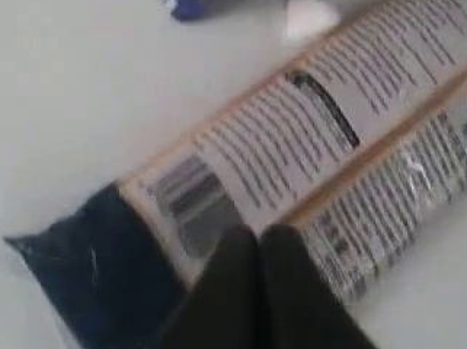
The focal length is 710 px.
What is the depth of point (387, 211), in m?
0.270
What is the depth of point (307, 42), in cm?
29.7
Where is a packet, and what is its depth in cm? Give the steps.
Position in the image: (374, 127)
Edges: (267, 79), (393, 264)
Size in pixels = sqrt((393 - 267)^2 + (264 - 79)^2) = 224 px
Real size: about 8.5 cm
Distance from the camera = focal length * real size / size in pixels = 710 * 8.5 / 224 = 26.9 cm
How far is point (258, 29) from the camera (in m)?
0.299
